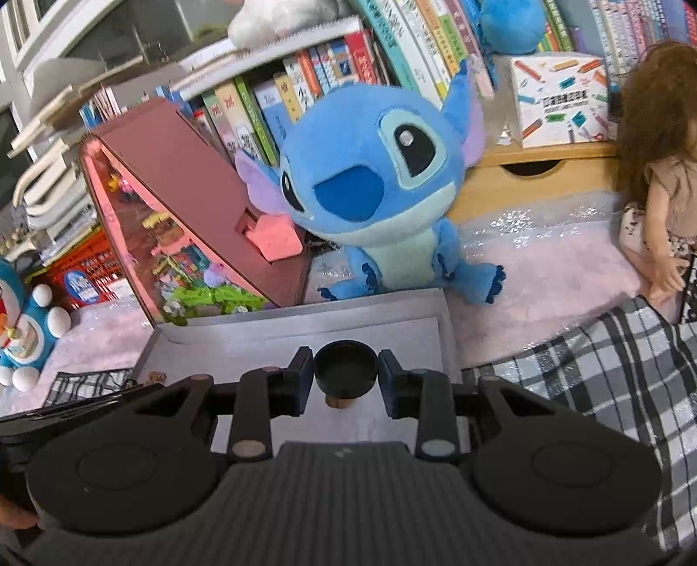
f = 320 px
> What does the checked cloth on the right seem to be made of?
It seems to be made of woven fabric.
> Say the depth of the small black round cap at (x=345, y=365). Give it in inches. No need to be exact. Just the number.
6
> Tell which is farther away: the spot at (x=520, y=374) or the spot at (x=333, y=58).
spot at (x=333, y=58)
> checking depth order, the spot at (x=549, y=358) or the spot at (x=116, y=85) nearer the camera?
spot at (x=549, y=358)
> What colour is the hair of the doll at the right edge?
The doll's hair is brown.
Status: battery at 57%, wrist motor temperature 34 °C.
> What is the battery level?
57%
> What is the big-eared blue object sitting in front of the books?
It is a plush toy of a blue cartoon character, Stitch.
